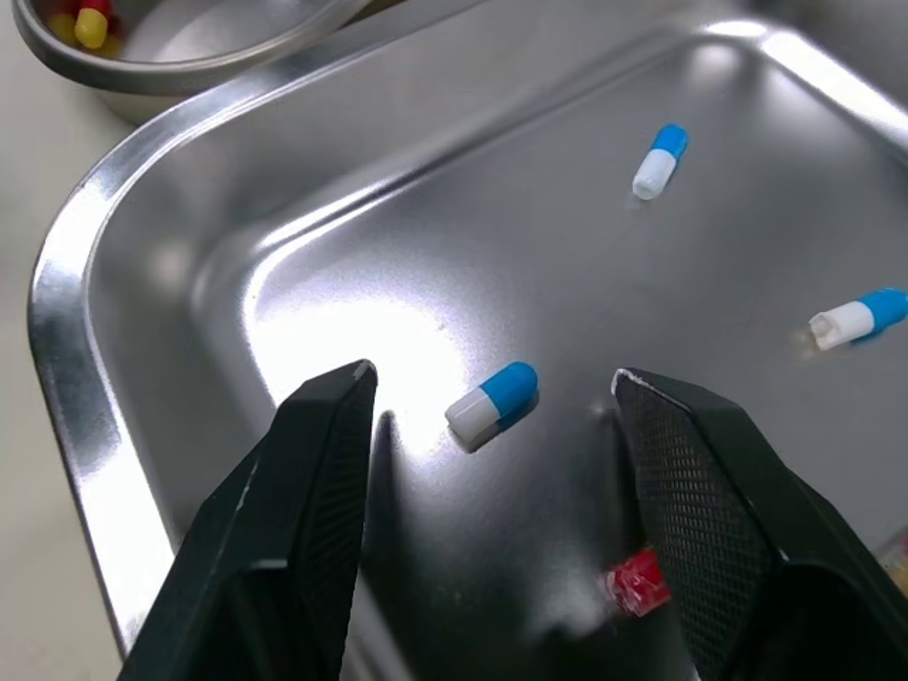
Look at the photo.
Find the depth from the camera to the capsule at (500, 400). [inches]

4.3

